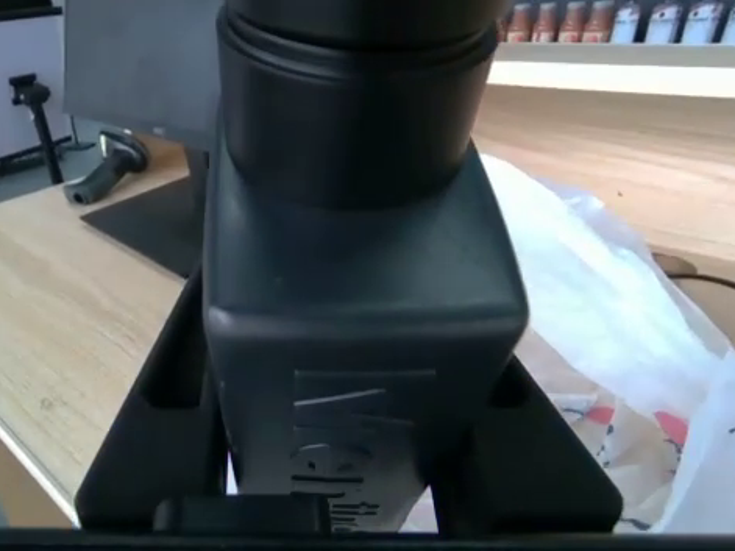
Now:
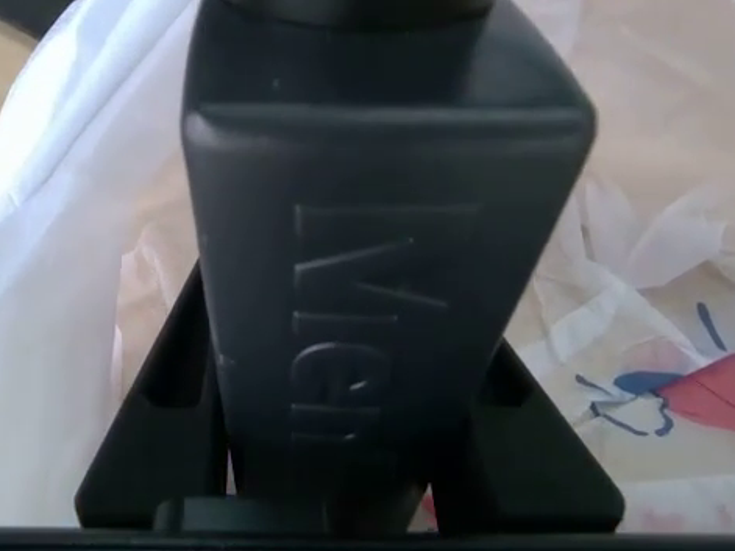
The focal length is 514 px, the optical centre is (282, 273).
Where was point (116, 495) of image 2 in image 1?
on the gripper
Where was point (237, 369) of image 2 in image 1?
on the gripper
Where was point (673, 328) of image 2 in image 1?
hidden
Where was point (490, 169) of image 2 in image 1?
on the gripper
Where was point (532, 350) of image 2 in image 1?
hidden
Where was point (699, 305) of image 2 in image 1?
hidden
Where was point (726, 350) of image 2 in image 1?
hidden
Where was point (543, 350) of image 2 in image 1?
hidden
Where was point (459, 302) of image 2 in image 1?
on the gripper
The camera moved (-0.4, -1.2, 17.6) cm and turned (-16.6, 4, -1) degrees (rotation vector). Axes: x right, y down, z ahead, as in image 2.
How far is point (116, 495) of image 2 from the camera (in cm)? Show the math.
Match in image 1: it moves with the camera, so can't triangulate
Estimated depth ≈ 6.7 cm
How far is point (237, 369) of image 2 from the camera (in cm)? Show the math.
Match in image 1: it moves with the camera, so can't triangulate
Estimated depth ≈ 6.4 cm
